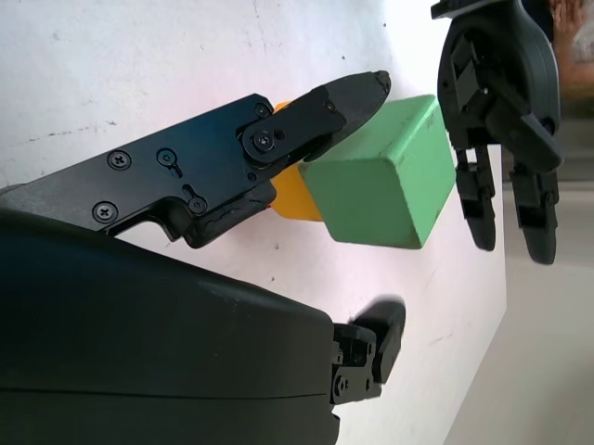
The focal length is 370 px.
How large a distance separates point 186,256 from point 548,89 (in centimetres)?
26.8

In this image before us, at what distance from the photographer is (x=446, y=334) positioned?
0.578 metres

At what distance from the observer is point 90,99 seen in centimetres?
18.0

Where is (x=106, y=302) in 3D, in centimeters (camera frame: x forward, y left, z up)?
(5.2, 2.8, -1.1)

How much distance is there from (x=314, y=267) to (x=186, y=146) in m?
0.251

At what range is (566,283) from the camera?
93.4 centimetres

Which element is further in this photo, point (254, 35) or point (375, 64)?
point (375, 64)

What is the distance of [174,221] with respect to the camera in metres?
0.084

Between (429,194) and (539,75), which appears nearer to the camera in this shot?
(429,194)

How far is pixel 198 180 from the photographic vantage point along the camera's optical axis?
81 mm

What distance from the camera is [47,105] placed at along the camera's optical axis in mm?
167

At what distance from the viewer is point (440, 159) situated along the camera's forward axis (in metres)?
0.165

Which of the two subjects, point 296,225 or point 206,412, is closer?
point 206,412

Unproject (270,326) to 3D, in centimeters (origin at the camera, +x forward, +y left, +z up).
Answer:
(7.4, 0.7, -2.1)

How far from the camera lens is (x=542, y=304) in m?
0.868

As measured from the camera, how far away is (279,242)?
289 millimetres

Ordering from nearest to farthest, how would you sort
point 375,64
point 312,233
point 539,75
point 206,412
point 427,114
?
point 206,412 < point 427,114 < point 539,75 < point 312,233 < point 375,64

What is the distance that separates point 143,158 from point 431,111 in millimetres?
123

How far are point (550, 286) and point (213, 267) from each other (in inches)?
38.33

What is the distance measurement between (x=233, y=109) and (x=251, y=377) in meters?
0.061

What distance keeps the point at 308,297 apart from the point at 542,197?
20.4cm

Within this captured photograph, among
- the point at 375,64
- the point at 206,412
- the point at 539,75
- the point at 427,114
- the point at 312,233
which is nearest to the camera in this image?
the point at 206,412

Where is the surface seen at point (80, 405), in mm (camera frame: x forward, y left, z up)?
(49, 30, -25)
